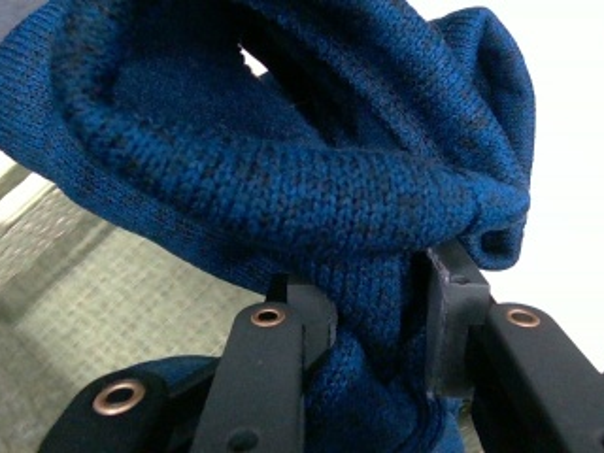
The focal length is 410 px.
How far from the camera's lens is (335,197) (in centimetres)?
7.3

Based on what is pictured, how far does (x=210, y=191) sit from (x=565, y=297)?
1.364ft

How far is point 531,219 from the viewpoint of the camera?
0.39 meters

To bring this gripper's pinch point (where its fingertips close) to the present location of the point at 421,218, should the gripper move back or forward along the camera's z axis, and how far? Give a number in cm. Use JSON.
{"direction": "back", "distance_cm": 3.7}

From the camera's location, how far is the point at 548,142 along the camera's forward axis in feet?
1.32

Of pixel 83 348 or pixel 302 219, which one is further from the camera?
pixel 83 348

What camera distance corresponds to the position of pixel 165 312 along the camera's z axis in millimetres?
403

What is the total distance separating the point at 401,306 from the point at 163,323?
35.5 centimetres

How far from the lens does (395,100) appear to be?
8.8 cm

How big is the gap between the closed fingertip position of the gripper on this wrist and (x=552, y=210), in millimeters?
363

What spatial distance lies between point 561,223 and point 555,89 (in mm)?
144

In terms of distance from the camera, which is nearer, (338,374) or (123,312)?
(338,374)

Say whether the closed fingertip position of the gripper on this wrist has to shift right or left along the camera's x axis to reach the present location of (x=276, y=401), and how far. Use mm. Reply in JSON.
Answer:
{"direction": "left", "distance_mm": 22}

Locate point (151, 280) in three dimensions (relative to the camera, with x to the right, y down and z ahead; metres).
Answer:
(-0.144, 0.052, 0.410)

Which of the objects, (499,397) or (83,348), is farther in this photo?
(83,348)

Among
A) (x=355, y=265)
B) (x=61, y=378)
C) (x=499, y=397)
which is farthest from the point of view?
(x=61, y=378)

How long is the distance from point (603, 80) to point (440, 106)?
454mm

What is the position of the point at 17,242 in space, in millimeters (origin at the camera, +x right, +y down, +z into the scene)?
(-253, 14, 385)

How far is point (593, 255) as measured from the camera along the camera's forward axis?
0.38 m

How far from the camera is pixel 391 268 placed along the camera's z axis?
0.281 feet

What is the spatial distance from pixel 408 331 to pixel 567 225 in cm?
38.2

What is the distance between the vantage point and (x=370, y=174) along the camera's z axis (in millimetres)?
75

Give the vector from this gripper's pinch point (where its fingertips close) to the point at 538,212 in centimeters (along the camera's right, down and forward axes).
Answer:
(21.9, -2.2, 27.9)

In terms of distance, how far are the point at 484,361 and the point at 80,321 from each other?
0.42 meters

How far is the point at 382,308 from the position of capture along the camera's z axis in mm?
87

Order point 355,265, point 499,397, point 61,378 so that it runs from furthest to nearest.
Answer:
point 61,378, point 355,265, point 499,397

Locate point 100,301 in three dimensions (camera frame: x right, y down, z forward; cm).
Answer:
(-19.3, 7.2, 41.1)
